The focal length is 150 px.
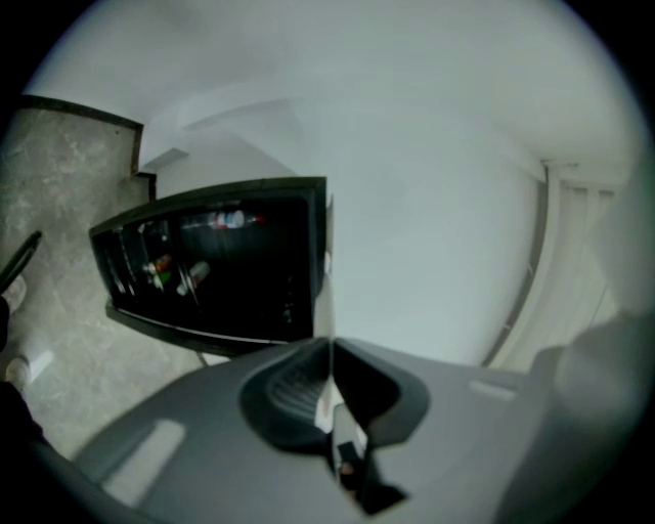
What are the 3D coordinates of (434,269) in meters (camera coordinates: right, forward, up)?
(0.526, 0.682, -0.039)

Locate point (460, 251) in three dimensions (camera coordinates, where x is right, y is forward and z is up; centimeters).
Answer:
(67.6, 65.5, 5.5)

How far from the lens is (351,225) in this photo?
2.020ft

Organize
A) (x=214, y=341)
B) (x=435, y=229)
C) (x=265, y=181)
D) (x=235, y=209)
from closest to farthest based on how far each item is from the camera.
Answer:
(x=265, y=181)
(x=214, y=341)
(x=235, y=209)
(x=435, y=229)

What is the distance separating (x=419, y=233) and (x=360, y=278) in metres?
0.334

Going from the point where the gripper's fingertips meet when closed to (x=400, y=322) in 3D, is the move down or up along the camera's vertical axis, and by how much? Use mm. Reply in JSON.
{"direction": "down", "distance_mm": 284}

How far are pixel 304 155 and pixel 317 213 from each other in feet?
1.421

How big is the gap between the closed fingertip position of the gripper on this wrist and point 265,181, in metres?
0.258

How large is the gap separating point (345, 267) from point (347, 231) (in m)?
0.156

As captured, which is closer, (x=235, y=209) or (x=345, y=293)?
(x=235, y=209)

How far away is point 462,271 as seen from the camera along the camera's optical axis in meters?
0.690

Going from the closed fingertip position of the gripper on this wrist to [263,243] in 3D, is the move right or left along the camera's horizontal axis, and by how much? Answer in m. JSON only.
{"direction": "left", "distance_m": 0.258}

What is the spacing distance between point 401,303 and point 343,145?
769 millimetres

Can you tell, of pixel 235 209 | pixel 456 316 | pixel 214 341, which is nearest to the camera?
pixel 214 341

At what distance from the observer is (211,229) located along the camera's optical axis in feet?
1.750

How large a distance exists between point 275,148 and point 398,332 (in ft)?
3.559

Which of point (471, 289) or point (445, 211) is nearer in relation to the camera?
point (445, 211)

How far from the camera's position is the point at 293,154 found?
0.525 m

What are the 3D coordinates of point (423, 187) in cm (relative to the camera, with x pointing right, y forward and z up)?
(40.4, 56.4, 31.8)

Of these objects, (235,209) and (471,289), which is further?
(471,289)

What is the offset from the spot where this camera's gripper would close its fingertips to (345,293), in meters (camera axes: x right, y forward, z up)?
(0.069, 0.597, -0.093)

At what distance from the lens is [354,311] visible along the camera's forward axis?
2.427ft

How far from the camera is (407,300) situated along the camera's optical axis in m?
0.730

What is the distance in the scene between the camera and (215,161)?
0.514m

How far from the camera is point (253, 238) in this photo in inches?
21.90

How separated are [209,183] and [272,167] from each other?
30.9 centimetres

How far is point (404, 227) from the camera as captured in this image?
61.9cm
